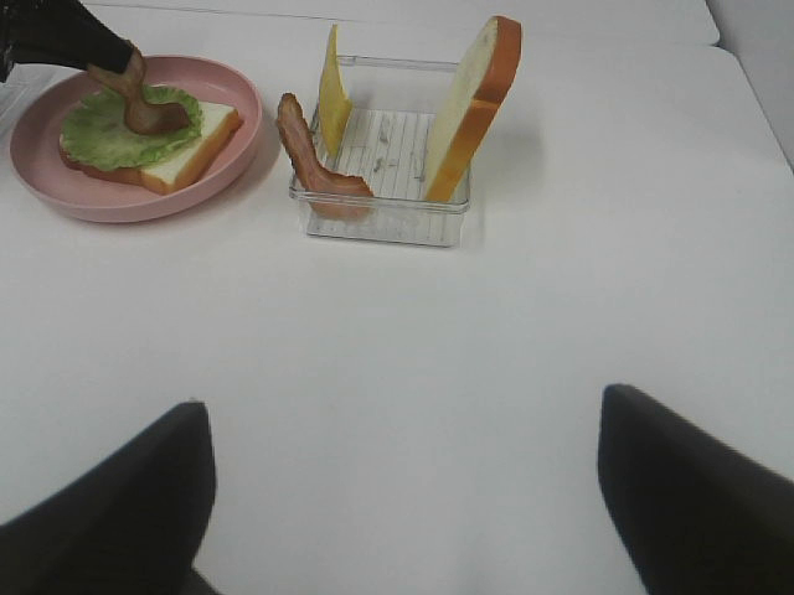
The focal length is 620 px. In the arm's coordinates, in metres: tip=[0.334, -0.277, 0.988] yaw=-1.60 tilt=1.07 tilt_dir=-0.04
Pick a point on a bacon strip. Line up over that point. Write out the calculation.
Bacon strip: at (315, 179)
Spot straight below the gripper: below the picture
Error right in the picture ≈ -0.050 m
Error up in the picture ≈ 0.296 m
Picture right, in the arm's axes = (cos(yaw), sin(yaw)) = (cos(-1.60), sin(-1.60)) = (-0.029, -1.000)
Picture up, in the arm's axes = (-sin(yaw), cos(yaw)) = (1.000, -0.029)
Move = error right × picture right + error up × picture up = -0.050 × (-0.029, -1.000) + 0.296 × (1.000, -0.029) = (0.297, 0.041) m
Goal = tip + move = (0.334, -0.277) + (0.297, 0.041) = (0.631, -0.236) m
Distance to move = √(0.297² + 0.041²) = 0.300 m
Lined up before moving (within 0.02 m)? 0.300 ≥ 0.02, so no
